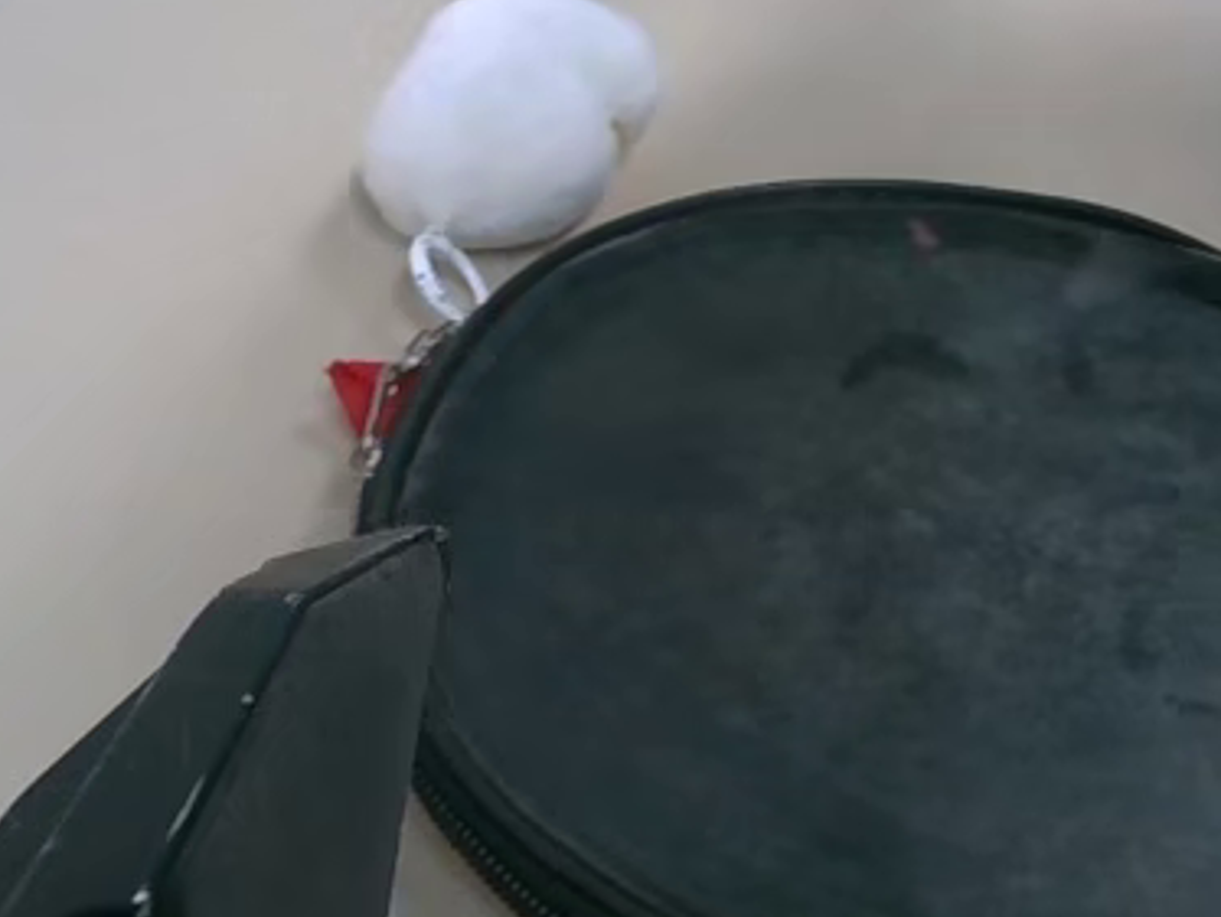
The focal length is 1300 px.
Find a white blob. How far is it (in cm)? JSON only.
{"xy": [517, 106], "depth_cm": 25.9}
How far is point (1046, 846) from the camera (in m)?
0.167
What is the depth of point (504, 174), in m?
0.260
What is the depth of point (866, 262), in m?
0.250
